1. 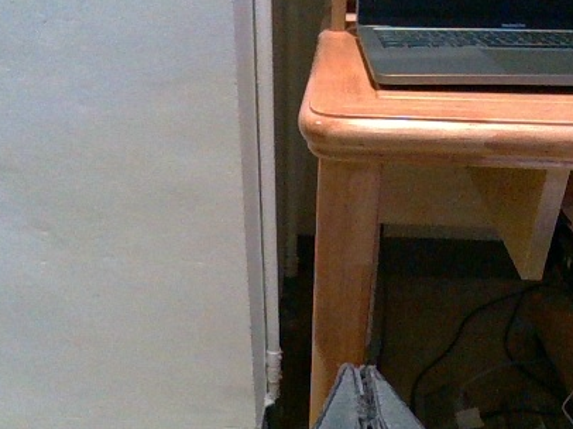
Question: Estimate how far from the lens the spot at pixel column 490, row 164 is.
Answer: Looks like 312 mm.

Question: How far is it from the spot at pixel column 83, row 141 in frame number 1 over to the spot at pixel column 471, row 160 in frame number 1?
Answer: Straight line: 484 mm.

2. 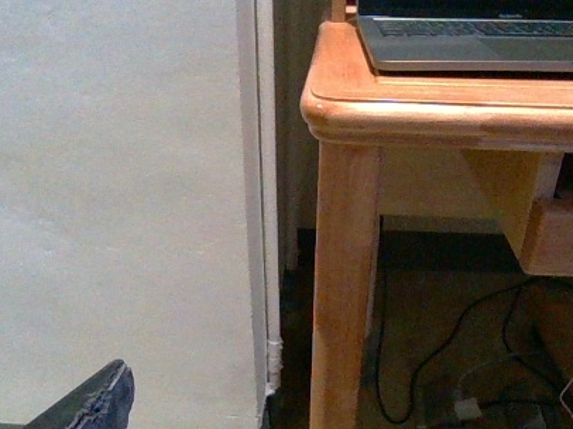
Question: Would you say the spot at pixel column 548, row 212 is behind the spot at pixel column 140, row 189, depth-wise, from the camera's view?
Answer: no

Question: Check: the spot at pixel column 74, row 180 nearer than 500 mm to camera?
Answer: no

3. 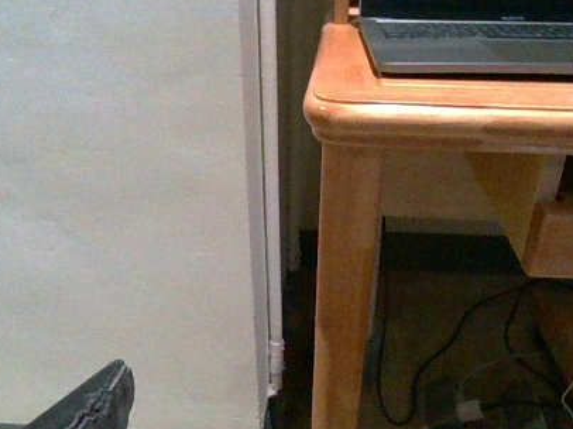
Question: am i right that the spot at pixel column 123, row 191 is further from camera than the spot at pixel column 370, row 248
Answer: yes

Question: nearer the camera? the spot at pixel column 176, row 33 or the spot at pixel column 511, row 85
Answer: That's the spot at pixel column 511, row 85.

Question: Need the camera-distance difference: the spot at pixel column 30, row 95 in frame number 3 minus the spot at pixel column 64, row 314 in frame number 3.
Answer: Looks like -139 mm.

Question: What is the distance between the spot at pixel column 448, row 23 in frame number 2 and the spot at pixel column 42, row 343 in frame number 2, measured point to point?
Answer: Just about 687 mm.

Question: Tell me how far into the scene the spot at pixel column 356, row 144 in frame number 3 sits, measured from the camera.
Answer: It's 331 mm away.

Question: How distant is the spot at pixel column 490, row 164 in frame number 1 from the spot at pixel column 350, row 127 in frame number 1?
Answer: The distance is about 80 mm.

